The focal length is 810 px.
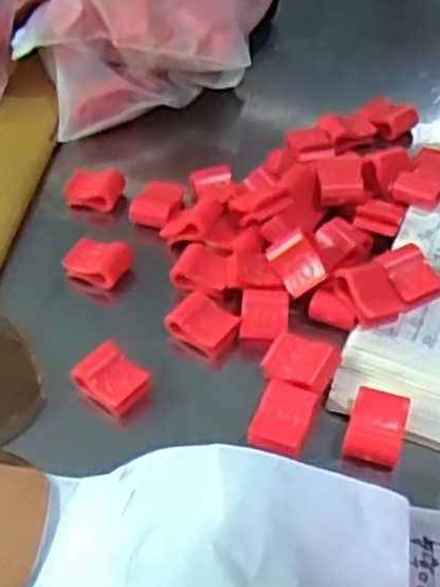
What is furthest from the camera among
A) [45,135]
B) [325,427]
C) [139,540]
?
[45,135]

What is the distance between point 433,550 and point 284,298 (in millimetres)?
122

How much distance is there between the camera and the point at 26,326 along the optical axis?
1.161 feet

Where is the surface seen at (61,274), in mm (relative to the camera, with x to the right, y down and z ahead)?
(-75, -9, 377)

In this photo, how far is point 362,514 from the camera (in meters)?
0.27

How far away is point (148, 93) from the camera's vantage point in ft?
1.50

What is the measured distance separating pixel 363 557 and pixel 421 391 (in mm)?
85

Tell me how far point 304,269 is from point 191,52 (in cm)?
15.3

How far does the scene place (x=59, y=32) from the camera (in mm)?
441

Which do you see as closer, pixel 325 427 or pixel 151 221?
pixel 325 427

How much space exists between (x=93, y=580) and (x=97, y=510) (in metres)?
0.03

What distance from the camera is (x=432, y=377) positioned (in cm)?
32.7

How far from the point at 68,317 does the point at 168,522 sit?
0.13 m

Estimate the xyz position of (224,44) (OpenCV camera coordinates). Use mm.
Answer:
(2, -129, 424)

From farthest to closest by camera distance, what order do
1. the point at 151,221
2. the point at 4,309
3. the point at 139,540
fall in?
the point at 151,221 > the point at 4,309 > the point at 139,540

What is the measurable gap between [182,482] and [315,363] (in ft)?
0.27

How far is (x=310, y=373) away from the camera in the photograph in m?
0.32

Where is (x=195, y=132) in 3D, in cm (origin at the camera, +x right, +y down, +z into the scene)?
(-1.5, -9.5, 47.9)

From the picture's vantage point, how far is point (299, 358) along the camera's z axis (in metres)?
0.33

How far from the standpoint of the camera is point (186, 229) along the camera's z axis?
0.38m

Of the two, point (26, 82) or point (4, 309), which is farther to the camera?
point (26, 82)

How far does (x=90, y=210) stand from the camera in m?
0.41

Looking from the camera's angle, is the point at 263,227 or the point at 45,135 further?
the point at 45,135
